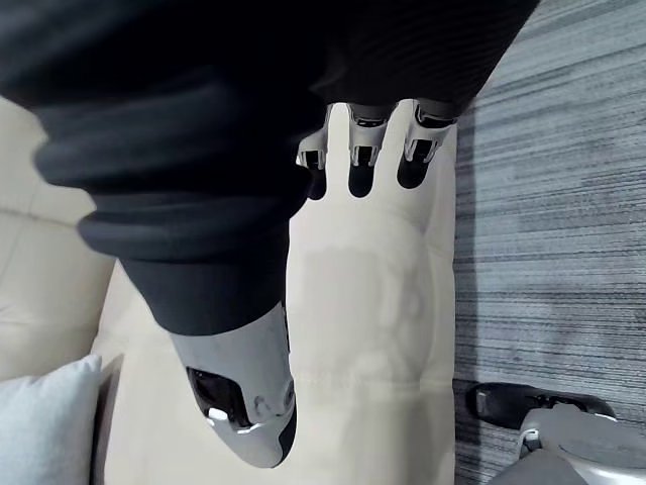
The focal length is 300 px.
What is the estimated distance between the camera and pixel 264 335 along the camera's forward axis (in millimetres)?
66

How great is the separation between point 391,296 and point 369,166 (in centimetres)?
20.1

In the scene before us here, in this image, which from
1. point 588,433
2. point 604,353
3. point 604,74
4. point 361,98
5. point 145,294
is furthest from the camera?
point 604,74

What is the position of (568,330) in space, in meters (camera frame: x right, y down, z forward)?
(0.429, 0.129, 0.513)

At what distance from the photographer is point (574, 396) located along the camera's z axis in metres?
0.485

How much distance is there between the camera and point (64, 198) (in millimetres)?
642

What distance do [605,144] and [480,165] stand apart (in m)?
0.210

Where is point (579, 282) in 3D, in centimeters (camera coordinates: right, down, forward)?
(45.8, 4.8, 52.5)

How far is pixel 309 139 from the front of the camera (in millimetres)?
142

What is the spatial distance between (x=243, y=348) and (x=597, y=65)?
35.79 inches

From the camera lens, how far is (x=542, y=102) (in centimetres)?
64.9

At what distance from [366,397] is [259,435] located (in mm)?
258

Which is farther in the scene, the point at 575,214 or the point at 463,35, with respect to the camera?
the point at 575,214

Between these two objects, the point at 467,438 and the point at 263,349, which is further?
the point at 467,438

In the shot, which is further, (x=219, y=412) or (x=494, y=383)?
(x=494, y=383)

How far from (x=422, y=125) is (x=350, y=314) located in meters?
0.226

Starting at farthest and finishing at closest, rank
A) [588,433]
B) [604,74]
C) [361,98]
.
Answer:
1. [604,74]
2. [588,433]
3. [361,98]

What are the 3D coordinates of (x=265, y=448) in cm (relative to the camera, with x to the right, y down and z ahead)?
(-1.2, 4.9, 7.8)

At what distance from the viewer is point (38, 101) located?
0.047 m

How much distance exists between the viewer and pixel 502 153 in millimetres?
661

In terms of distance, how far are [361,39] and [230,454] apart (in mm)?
354

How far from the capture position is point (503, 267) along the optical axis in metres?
0.593

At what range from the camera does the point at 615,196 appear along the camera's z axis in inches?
21.01
